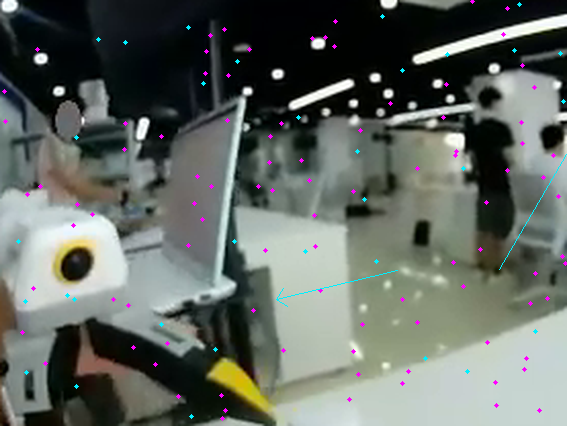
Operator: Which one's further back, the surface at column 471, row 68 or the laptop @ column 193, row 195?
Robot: Farther: the surface at column 471, row 68
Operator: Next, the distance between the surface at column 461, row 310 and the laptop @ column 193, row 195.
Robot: 258 cm or so.
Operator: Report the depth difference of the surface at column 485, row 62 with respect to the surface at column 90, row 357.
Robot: Approximately 459 cm.
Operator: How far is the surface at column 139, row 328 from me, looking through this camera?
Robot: Approximately 25 cm.
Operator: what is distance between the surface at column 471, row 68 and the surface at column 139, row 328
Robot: I'd say 562 cm.
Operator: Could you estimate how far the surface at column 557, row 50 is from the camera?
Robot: I'd say 432 cm.
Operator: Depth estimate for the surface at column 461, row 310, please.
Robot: The camera is 276 cm from the surface at column 461, row 310.
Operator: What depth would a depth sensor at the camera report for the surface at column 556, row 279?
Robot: 269 cm or so.
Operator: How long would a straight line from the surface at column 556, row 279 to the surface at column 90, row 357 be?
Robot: Around 322 cm, point to point.
